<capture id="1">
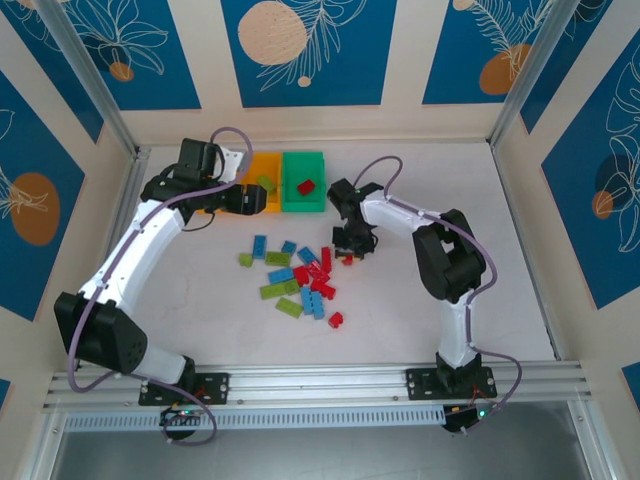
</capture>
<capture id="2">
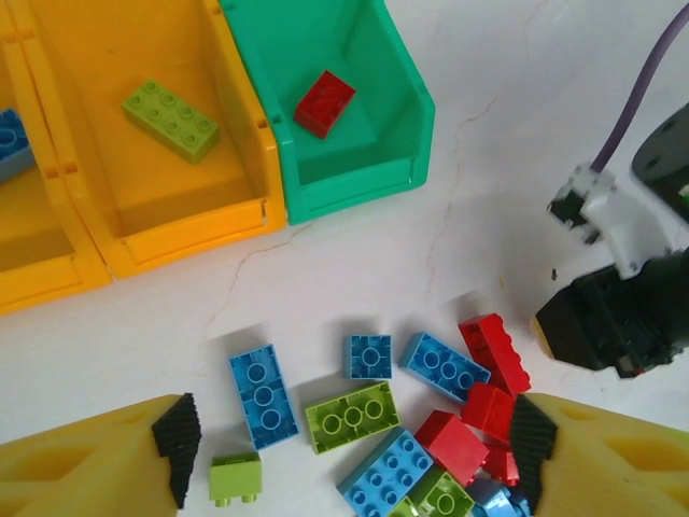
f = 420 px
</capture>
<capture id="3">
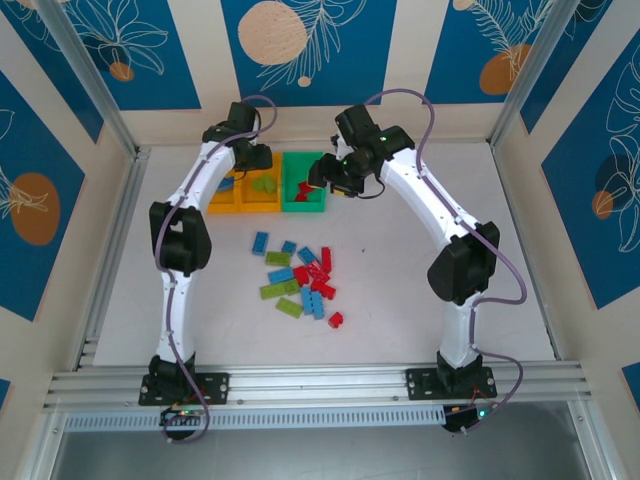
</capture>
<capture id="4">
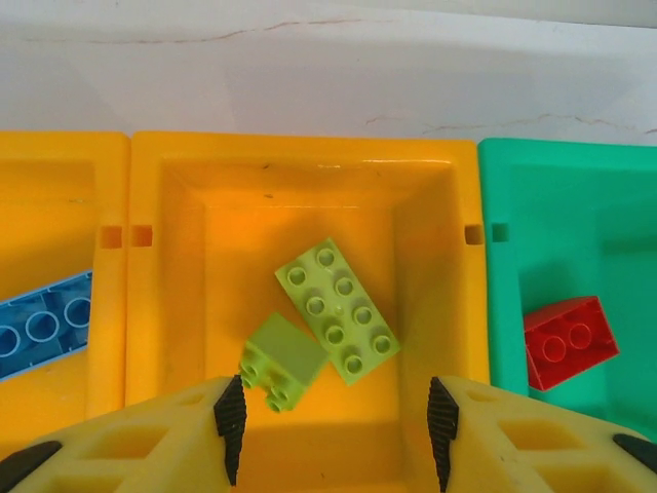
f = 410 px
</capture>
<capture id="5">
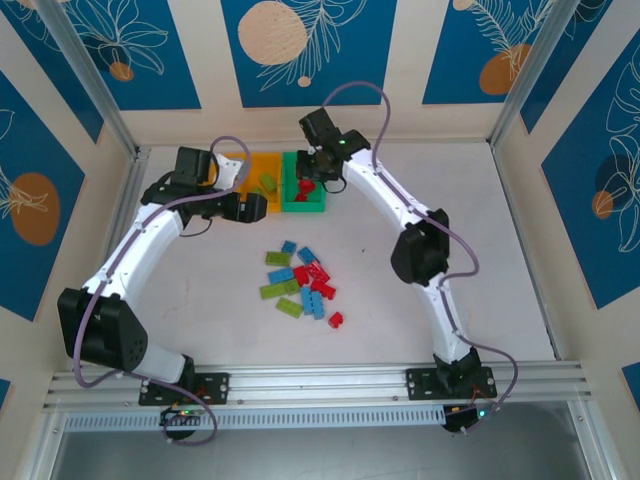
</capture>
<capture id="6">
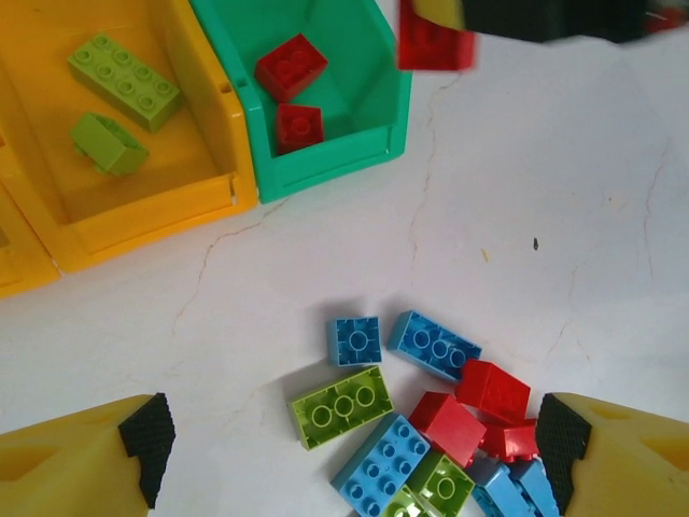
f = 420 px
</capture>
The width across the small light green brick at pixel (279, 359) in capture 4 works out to 33 mm.
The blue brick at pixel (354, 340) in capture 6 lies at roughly 292 mm from the camera.
